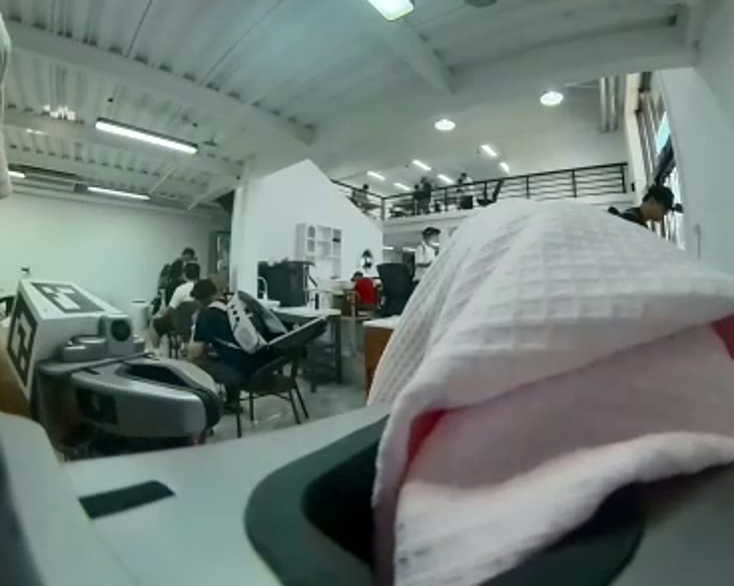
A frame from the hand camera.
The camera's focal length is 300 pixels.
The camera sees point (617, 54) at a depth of 1.21 metres.
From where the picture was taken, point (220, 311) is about 2.15 metres away.
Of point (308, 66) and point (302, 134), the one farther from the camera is point (302, 134).
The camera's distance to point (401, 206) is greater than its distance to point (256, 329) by 2.59 metres.
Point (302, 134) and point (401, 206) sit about 1.97 metres from each other.
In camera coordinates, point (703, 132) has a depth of 1.10 metres.
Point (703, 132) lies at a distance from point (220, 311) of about 3.76 metres.
